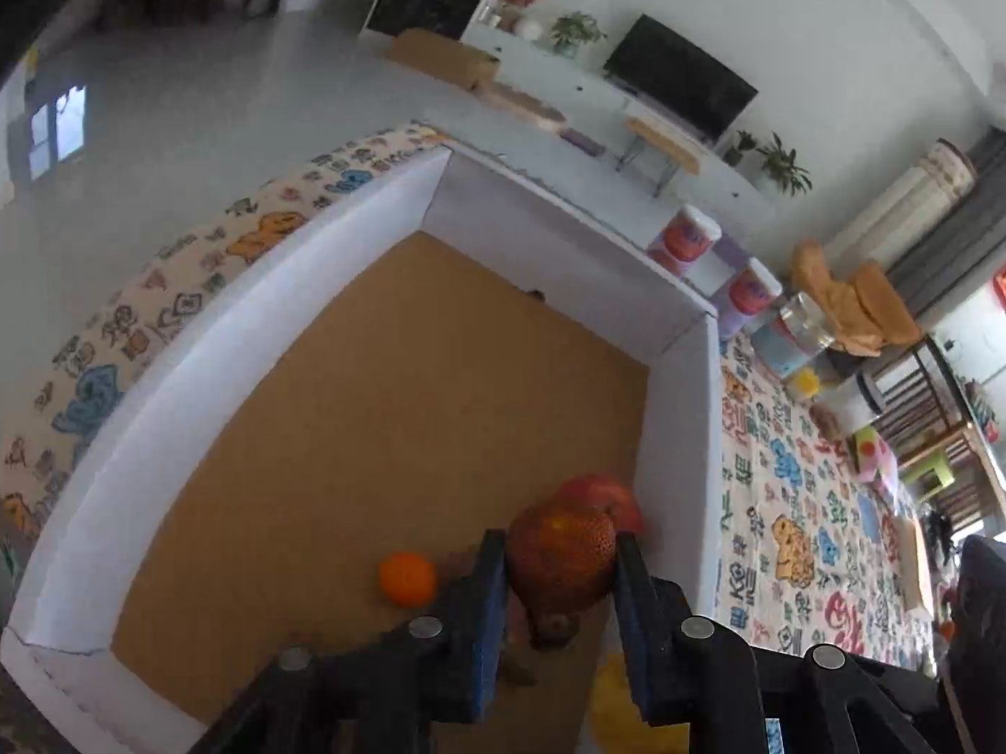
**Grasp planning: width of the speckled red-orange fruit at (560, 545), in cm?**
~2.7 cm

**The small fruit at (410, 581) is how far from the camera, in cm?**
~22.9 cm

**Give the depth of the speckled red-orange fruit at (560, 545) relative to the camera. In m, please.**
~0.105 m

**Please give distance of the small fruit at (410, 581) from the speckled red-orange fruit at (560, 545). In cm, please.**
~16.1 cm

